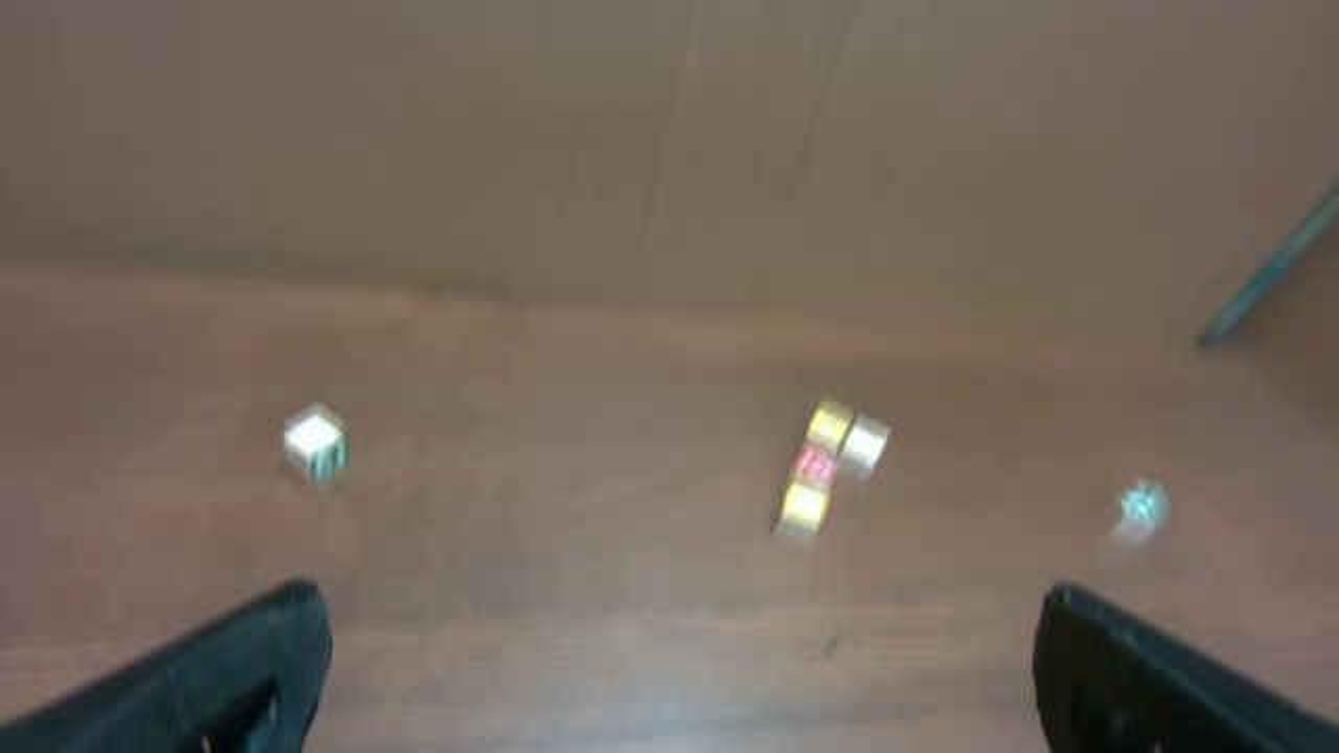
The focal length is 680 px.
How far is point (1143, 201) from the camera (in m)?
0.770
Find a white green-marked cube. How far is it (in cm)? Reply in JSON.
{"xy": [314, 431], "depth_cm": 48.8}
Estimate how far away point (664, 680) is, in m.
0.433
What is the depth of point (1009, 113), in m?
0.680
